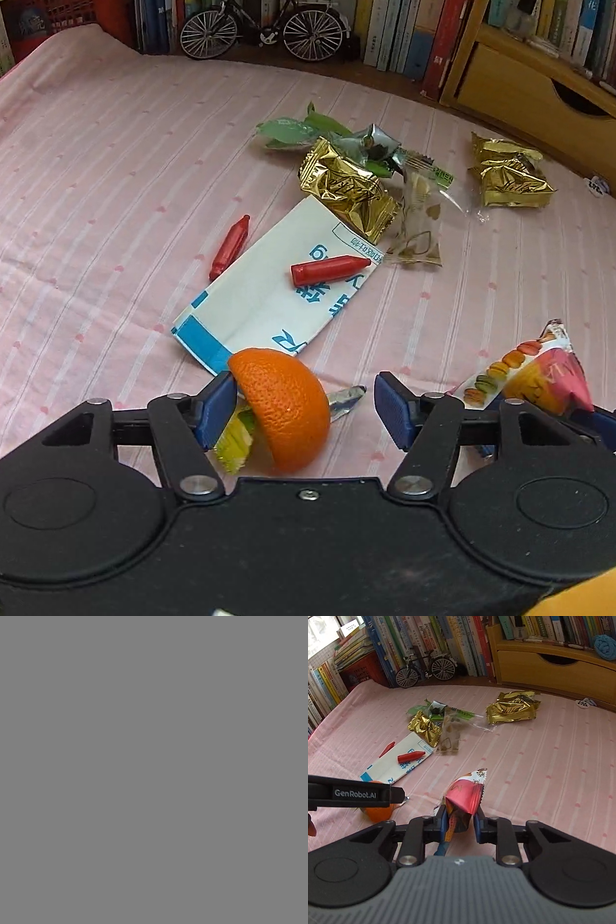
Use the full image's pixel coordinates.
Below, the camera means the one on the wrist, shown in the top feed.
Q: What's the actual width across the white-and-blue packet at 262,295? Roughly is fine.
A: Around 0.06 m, I'd say.
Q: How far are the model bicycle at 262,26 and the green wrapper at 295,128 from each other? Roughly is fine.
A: Roughly 0.17 m in a straight line.
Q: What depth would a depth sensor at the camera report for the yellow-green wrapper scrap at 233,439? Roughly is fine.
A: It's about 0.14 m away.
